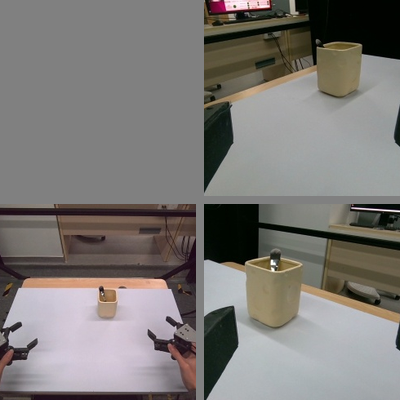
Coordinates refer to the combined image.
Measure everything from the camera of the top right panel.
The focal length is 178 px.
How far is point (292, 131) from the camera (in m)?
0.313
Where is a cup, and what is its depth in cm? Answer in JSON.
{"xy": [338, 67], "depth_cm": 36.9}
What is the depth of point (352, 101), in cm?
38.8
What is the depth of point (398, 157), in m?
0.238
